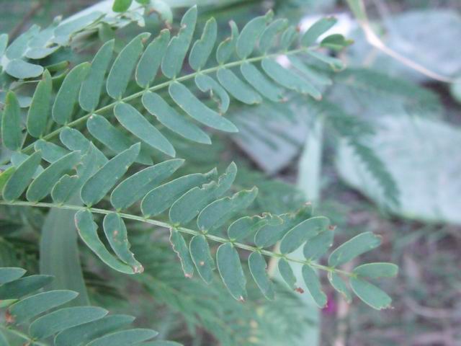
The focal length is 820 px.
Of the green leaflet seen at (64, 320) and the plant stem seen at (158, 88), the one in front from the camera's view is the green leaflet.
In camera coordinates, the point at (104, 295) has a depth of 10.4 in.
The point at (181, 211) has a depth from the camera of 8.1 in.
